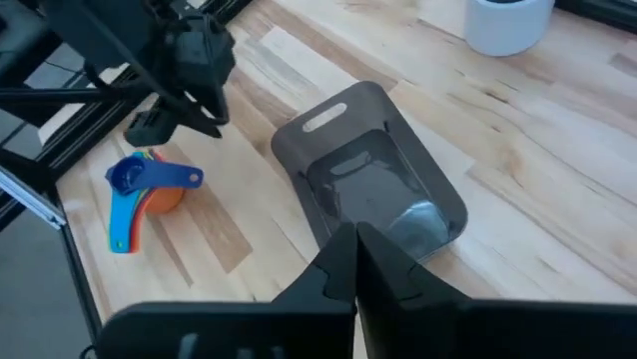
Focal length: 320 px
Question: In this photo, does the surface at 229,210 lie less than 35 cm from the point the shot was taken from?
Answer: no

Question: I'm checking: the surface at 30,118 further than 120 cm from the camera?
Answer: no

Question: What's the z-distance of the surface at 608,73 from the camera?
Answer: It's roughly 35.2 cm from the lens.

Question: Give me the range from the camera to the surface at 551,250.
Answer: Looks like 30.4 cm.

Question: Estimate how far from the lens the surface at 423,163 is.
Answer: Approximately 37.5 cm.

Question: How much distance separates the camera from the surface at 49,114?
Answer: Looks like 72.5 cm.

